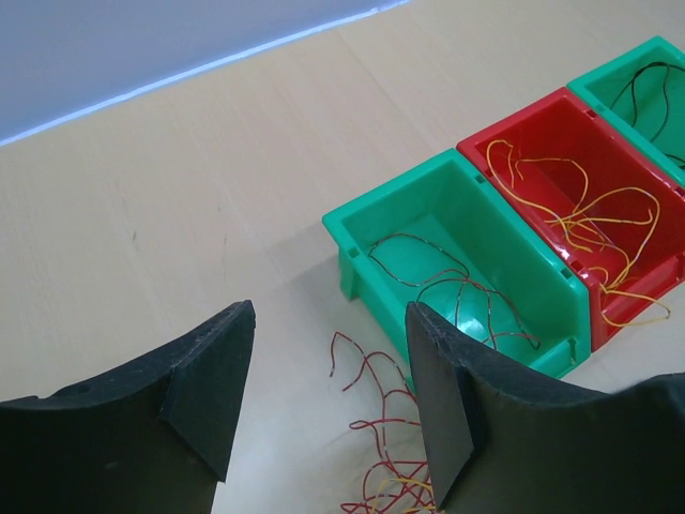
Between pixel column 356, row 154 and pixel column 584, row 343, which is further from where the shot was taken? Of pixel column 584, row 343 and pixel column 356, row 154, the more remote from the camera is pixel column 356, row 154.
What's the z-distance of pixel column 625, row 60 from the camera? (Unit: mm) Along the camera's viewing axis, pixel column 625, row 60 is 363 millimetres out.
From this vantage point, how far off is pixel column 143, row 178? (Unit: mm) Pixel column 143, row 178 appears at a camera distance of 389 millimetres.
